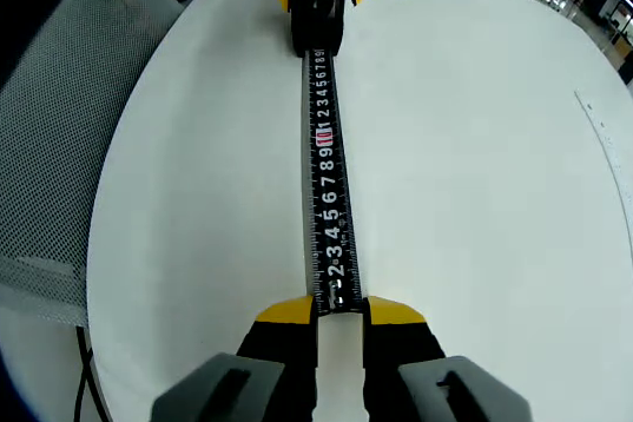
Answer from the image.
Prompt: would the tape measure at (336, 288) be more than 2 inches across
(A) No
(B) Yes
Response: (A) No

